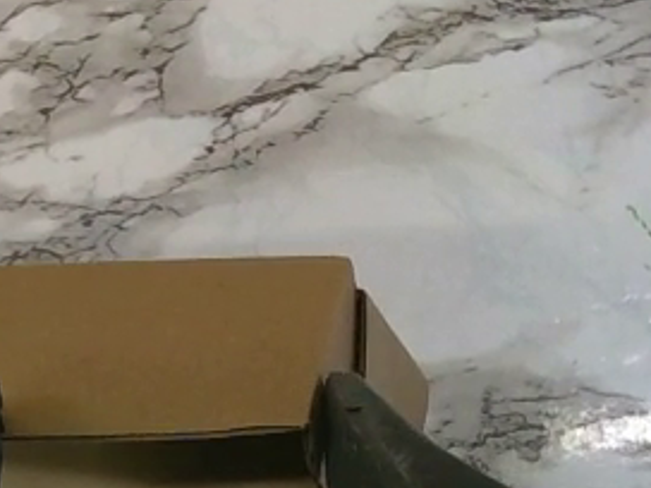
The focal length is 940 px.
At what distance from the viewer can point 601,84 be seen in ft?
0.897

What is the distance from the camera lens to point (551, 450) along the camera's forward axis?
24.6 cm

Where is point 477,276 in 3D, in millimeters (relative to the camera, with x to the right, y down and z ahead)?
(40, 9, 263)

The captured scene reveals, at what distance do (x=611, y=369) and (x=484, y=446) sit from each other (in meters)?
0.037

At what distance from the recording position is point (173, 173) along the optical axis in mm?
291

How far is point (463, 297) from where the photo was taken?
262 mm

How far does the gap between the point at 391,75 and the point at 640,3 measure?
0.071 m

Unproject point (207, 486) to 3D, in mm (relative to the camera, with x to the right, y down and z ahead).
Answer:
(-22, 44, 168)

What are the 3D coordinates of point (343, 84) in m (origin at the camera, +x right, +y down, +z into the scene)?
(0.005, -0.048, 0.289)

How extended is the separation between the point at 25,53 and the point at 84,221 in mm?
69

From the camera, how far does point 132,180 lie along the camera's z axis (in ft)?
0.960

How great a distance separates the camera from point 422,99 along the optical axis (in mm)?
282

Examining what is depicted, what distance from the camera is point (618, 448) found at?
24.3 centimetres

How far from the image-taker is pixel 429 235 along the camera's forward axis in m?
0.269

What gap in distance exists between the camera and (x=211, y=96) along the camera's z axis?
0.971 ft

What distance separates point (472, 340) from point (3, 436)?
145mm
